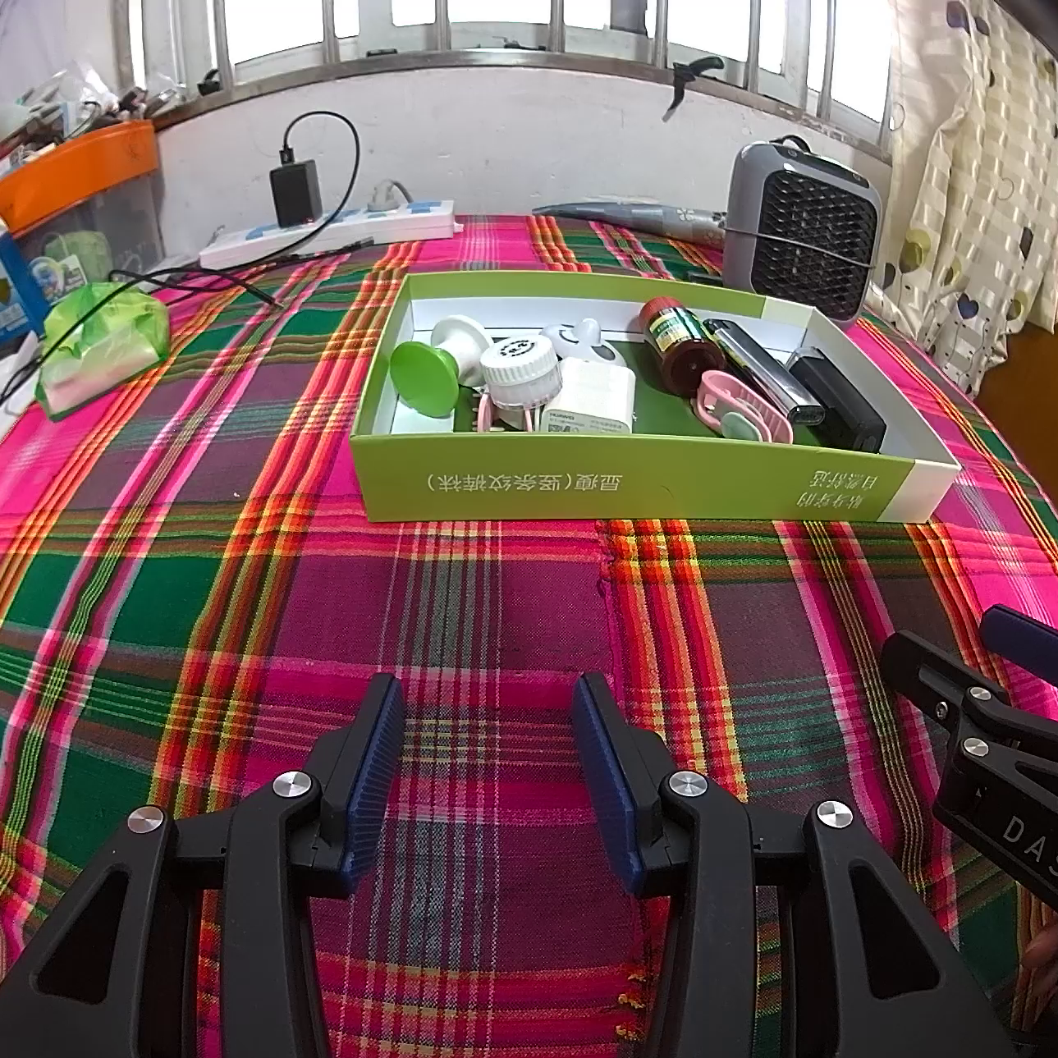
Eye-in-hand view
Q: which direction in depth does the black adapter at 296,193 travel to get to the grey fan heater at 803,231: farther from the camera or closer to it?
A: closer
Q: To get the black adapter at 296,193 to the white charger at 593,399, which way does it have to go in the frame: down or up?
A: down
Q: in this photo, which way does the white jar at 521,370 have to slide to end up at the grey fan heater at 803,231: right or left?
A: right
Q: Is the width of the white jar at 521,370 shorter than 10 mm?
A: no
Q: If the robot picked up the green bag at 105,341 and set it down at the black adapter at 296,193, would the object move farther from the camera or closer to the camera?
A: farther
